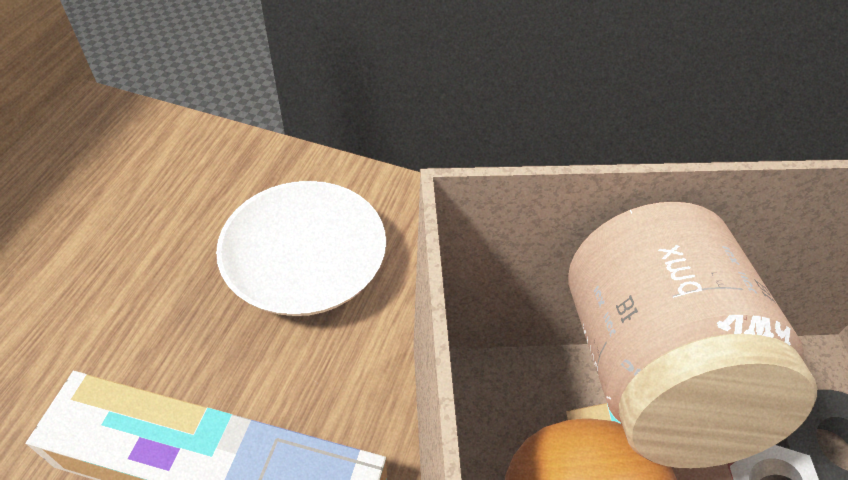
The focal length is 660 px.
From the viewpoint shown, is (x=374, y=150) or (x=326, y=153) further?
(x=374, y=150)

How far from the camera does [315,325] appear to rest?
1.485 feet

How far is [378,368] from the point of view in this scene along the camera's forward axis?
434mm

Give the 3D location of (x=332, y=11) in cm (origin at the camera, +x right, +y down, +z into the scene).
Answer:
(-12.1, -30.2, 87.4)

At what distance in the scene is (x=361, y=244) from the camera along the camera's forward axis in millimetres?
482

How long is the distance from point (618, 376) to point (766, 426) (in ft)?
0.215

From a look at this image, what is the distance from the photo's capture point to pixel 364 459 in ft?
1.172

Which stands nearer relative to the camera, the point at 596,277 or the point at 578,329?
the point at 596,277

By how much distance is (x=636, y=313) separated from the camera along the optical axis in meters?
0.280

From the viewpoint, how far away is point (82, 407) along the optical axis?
0.370m

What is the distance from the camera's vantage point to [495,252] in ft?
1.177

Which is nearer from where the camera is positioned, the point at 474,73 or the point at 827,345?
the point at 827,345

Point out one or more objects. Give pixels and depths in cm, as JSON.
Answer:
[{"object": "jar", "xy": [688, 338], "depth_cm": 26.3}]

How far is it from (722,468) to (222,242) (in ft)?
1.098

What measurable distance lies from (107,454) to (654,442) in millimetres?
279

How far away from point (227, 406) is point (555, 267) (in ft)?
0.724

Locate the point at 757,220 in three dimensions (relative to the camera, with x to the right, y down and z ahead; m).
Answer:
(0.177, -0.010, 0.350)

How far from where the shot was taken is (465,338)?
43.1cm
